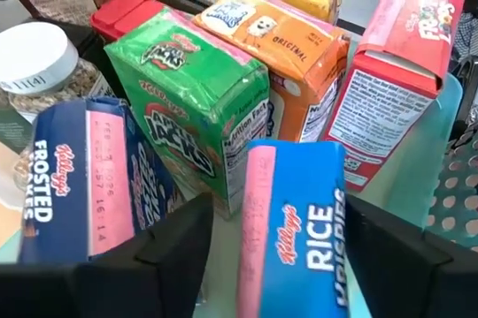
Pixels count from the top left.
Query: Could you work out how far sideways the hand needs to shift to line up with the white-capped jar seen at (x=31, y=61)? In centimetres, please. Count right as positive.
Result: -12.7
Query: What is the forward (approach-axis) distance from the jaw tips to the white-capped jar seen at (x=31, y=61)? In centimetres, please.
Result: 6.3
